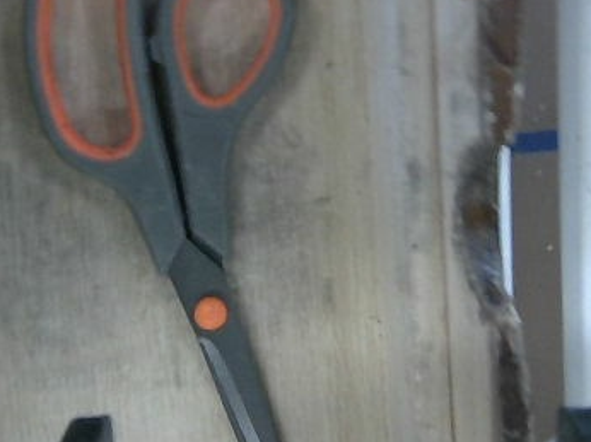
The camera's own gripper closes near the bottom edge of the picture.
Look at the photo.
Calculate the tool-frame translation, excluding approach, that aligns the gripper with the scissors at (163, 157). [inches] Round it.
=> Left by 2 inches and up by 2 inches
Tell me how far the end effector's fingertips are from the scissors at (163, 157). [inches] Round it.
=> About 4 inches
